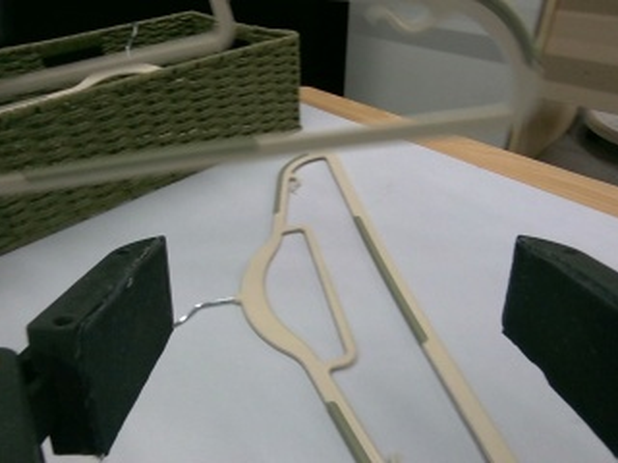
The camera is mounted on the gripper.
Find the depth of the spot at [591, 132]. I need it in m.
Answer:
~1.823m
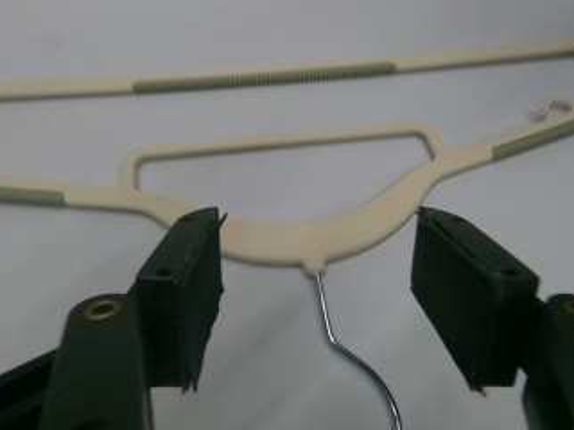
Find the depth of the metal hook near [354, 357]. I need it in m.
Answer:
~0.138m
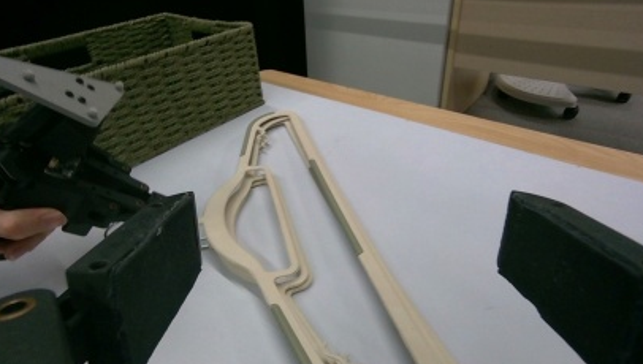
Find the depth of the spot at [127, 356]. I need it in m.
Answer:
~0.062m
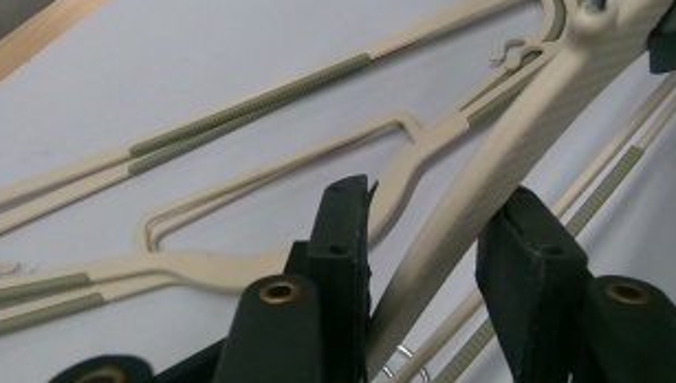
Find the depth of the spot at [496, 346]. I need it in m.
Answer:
~0.186m
